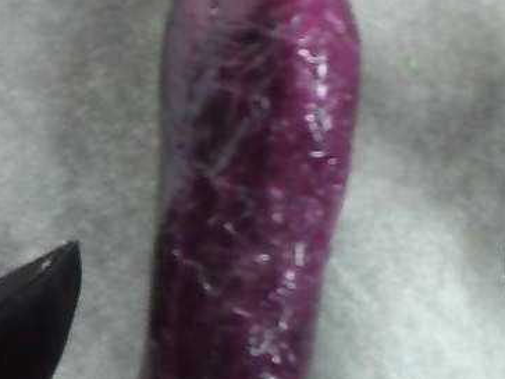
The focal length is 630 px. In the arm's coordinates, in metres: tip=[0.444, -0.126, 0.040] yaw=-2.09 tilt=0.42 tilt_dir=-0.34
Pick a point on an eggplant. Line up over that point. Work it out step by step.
Eggplant: at (251, 216)
Spot straight below the gripper: (295, 259)
Error right in the image ~ -0.007 m
Error up in the image ~ 0.011 m
Image right, in the arm's axes = (cos(yaw), sin(yaw)) = (cos(-2.09), sin(-2.09)) = (-0.496, -0.868)
Image up, in the arm's axes = (-sin(yaw), cos(yaw)) = (0.868, -0.496)
Move = error right * image right + error up * image up = -0.007 * (-0.496, -0.868) + 0.011 * (0.868, -0.496) = (0.013, 0.001) m
Target = tip + move = (0.444, -0.126) + (0.013, 0.001) = (0.457, -0.125) m
Length of the move = sqrt(0.013**2 + 0.001**2) = 0.013 m
Lined up before moving (within 0.02 m)? 0.013 < 0.02, so yes
